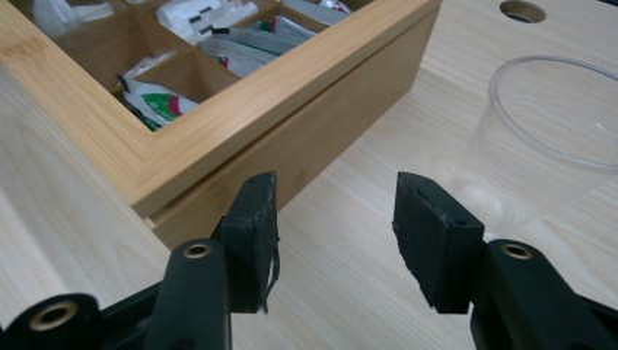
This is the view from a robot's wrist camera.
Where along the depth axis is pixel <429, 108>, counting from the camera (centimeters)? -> about 26.7 cm
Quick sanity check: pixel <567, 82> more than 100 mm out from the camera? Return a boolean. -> true
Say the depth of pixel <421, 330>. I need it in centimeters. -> about 16.9 cm
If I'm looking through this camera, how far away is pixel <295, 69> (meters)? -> about 0.152 m
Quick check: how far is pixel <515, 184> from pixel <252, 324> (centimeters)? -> about 15.0 cm
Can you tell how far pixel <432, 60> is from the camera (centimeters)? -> about 30.5 cm
